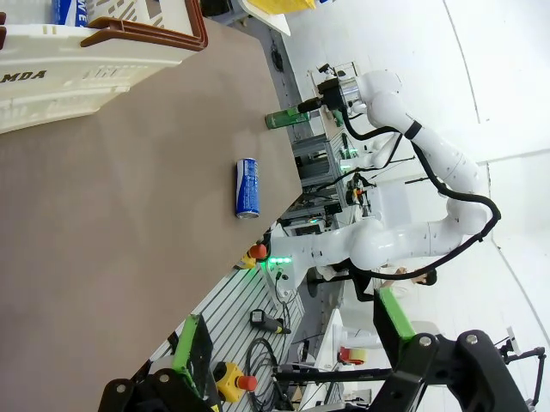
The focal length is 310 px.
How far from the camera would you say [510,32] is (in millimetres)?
2663

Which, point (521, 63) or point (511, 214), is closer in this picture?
point (521, 63)

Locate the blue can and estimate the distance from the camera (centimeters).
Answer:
[248,189], 68.7 centimeters

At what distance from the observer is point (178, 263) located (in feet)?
1.639

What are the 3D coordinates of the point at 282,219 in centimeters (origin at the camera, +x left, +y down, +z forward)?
(-6.3, 7.7, 313.6)

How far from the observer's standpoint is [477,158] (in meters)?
3.579

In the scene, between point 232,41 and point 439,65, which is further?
point 439,65

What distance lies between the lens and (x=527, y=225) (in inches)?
135.21

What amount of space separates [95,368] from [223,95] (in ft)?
2.119

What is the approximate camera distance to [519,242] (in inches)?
133.21

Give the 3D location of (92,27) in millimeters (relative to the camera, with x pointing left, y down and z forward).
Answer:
(129, -129, 165)

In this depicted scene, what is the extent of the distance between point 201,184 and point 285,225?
8.630ft

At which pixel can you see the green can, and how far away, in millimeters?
(286, 119), 932 millimeters

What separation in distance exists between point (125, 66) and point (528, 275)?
4109 millimetres

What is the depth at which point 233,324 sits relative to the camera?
81.5 cm

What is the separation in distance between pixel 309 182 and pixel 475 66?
110.20 inches

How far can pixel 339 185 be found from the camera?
2725mm

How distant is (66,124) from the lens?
0.331 m

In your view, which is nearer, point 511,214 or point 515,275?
point 515,275

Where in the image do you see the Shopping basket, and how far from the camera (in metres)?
(94, 60), 0.207 metres
